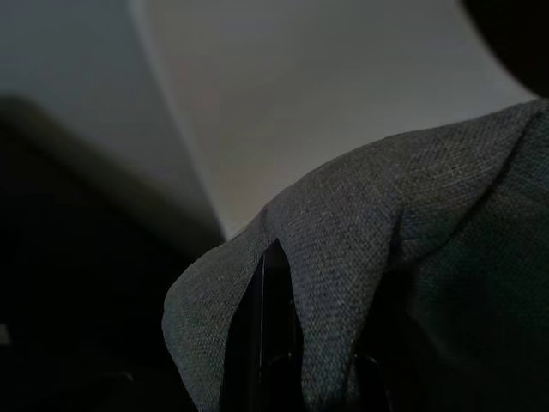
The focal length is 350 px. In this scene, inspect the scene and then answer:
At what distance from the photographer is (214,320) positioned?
0.109m

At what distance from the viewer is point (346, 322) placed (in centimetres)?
6.7

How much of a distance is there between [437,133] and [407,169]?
1.6cm

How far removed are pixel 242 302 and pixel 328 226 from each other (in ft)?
0.088

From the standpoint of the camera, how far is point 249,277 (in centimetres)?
11.1

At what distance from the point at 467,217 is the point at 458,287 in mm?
22

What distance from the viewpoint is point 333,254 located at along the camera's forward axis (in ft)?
0.245

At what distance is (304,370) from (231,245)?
0.238ft

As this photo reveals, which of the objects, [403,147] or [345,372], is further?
[403,147]

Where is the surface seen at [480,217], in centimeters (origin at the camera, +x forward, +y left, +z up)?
(8.4, -5.0, -0.4)

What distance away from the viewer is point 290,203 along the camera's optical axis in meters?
0.103

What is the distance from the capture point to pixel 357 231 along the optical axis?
0.075 meters

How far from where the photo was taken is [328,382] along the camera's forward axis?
6.5 cm

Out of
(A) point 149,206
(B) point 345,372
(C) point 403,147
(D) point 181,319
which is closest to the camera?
(B) point 345,372

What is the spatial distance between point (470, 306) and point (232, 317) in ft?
0.214

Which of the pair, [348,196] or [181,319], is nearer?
[348,196]

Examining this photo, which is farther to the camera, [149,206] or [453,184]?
[149,206]

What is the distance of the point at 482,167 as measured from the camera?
75 millimetres

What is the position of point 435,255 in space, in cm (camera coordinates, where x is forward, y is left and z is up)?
(9.0, -4.2, -1.4)

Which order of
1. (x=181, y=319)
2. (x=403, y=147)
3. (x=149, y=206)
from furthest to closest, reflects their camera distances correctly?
1. (x=149, y=206)
2. (x=181, y=319)
3. (x=403, y=147)

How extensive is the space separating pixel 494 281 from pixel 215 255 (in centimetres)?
9.2

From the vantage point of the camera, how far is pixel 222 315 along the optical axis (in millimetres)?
108

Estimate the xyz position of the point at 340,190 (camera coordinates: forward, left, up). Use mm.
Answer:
(86, -17, 3)
